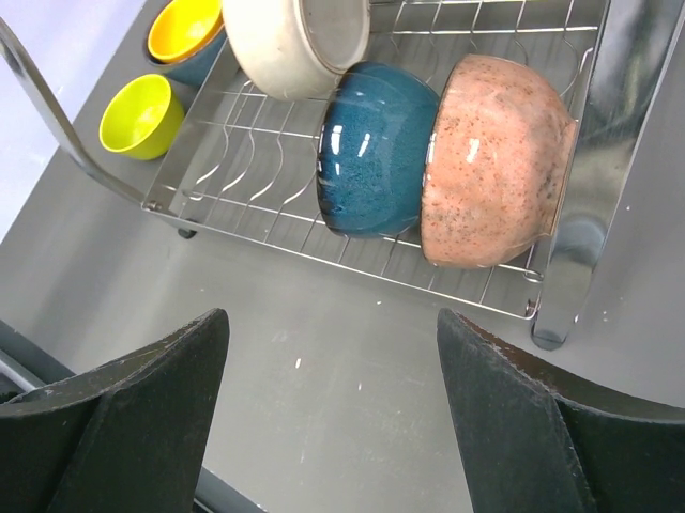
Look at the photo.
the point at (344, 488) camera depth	13in
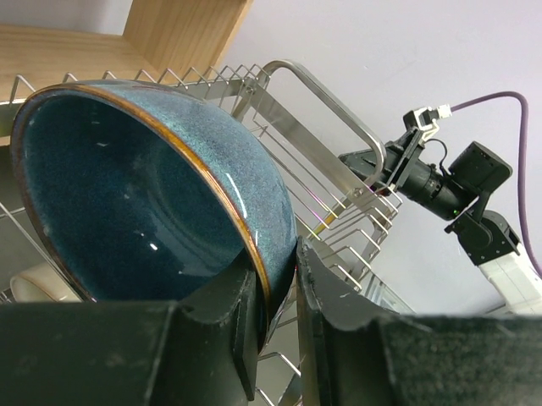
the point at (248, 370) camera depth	3in
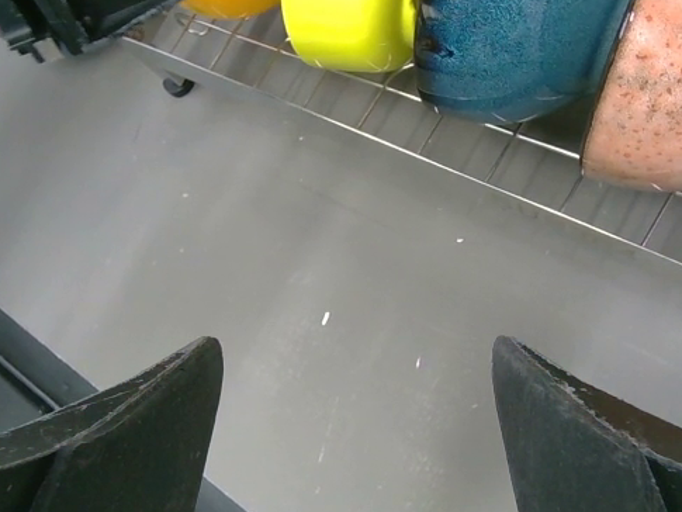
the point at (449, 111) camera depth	9in
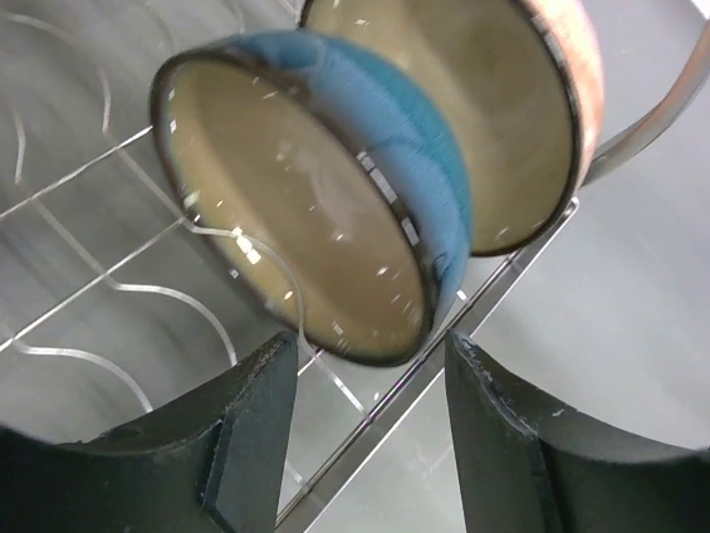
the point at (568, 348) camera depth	12in
